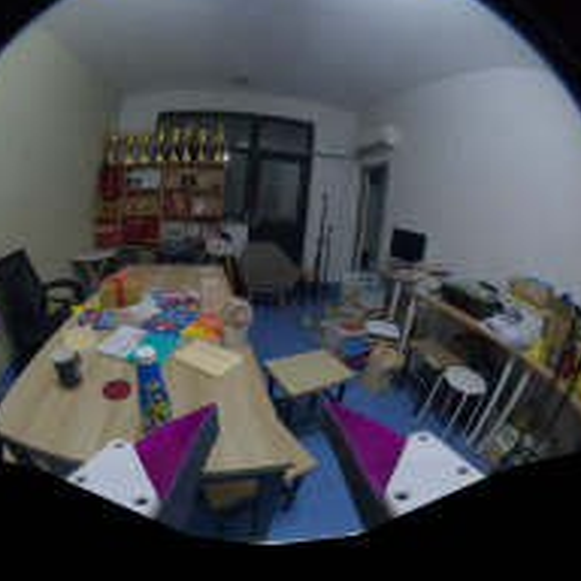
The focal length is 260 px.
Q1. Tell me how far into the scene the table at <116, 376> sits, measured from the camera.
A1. 61.5 cm

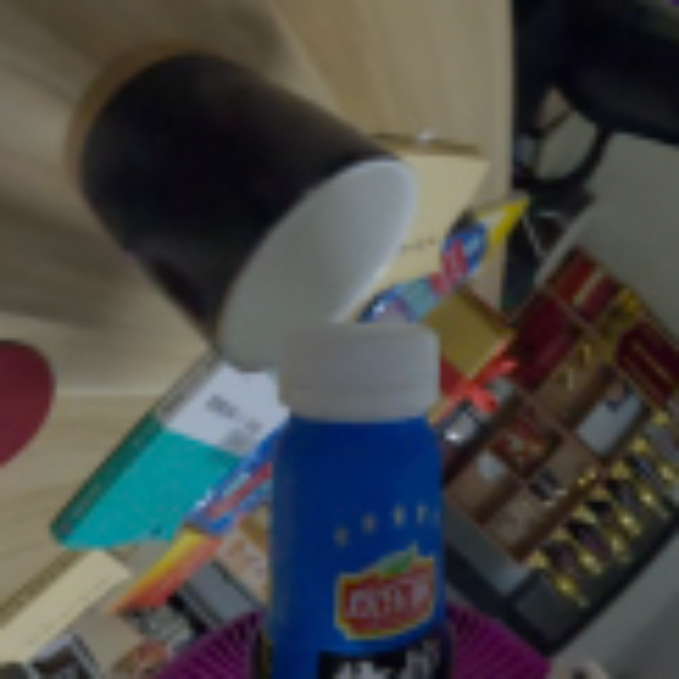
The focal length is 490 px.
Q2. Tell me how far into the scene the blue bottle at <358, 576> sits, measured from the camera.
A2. 10.3 cm

